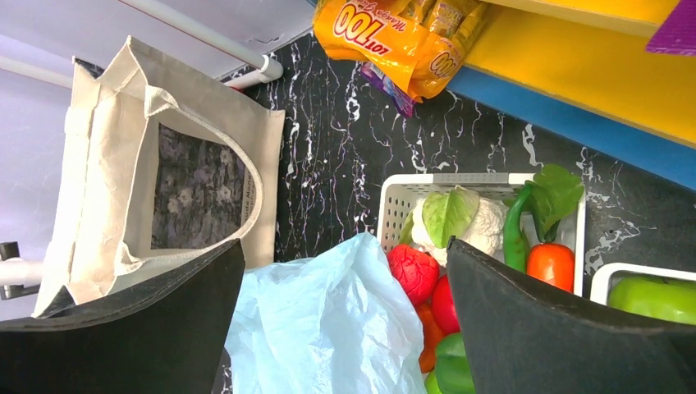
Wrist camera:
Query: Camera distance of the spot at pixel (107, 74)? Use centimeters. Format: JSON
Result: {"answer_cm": 44.4}
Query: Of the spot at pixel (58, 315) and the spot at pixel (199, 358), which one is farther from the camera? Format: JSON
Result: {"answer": "spot at pixel (199, 358)"}
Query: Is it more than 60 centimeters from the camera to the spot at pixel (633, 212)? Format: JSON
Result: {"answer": false}
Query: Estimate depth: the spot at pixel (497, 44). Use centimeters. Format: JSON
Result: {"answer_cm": 31.3}
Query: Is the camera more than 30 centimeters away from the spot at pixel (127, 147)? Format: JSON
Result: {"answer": true}
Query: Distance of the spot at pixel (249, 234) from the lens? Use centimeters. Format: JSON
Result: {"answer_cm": 62.1}
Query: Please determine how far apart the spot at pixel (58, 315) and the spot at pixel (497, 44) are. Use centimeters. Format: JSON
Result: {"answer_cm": 34.8}
